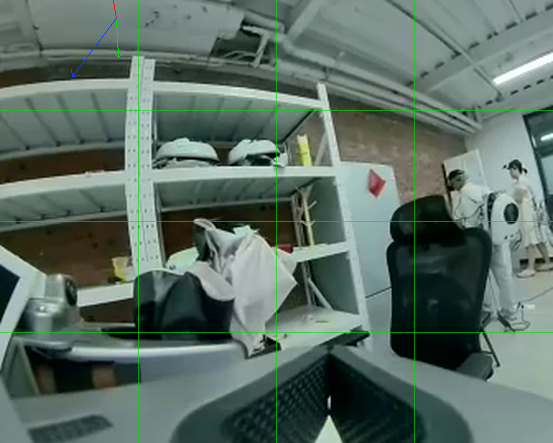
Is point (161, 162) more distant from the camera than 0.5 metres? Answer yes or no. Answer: yes
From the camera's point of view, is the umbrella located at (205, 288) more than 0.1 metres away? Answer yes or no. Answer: yes
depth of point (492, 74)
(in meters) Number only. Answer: 2.19
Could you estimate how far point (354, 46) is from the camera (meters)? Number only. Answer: 2.07
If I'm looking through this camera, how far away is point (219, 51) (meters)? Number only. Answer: 1.79
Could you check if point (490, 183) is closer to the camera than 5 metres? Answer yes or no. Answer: yes
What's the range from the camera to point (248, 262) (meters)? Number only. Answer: 0.17
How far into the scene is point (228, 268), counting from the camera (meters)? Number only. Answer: 0.17
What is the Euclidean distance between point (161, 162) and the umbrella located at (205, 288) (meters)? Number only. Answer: 1.07
